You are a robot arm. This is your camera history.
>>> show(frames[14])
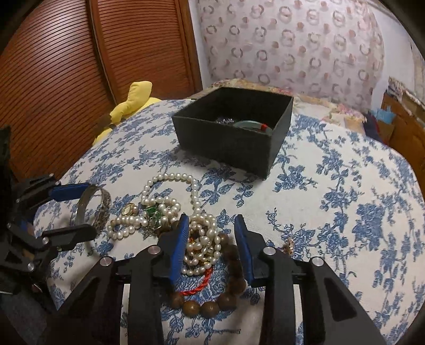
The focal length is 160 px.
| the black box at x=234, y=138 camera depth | 0.16 m |
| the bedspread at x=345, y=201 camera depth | 0.14 m |
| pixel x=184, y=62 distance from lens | 1.06 m |
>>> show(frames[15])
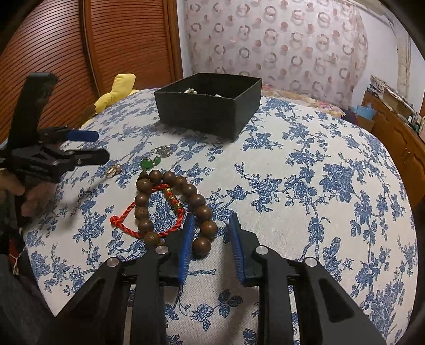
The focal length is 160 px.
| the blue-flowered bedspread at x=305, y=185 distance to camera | 0.15 m |
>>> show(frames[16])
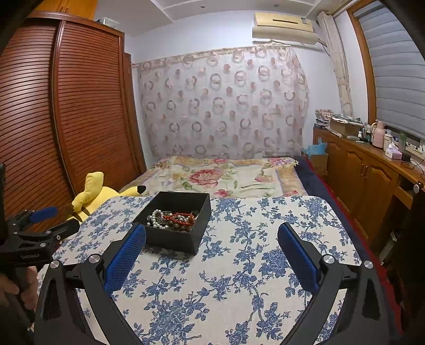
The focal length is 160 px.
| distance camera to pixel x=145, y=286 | 0.21 m |
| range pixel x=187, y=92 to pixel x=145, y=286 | 2.20 m |
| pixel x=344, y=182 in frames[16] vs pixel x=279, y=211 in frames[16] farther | pixel x=344, y=182 in frames[16] |
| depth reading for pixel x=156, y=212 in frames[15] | 0.14 m |
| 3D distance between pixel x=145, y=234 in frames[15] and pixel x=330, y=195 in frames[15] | 0.18 m |
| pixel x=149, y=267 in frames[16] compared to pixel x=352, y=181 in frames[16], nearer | pixel x=149, y=267 in frames[16] |
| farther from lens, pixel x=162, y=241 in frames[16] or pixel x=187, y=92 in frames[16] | pixel x=187, y=92 in frames[16] |
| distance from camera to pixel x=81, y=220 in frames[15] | 0.13 m |
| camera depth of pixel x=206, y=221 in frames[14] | 0.13 m |
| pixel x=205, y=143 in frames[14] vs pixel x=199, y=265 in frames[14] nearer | pixel x=199, y=265 in frames[14] |
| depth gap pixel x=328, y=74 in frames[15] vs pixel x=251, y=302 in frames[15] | 1.17 m |
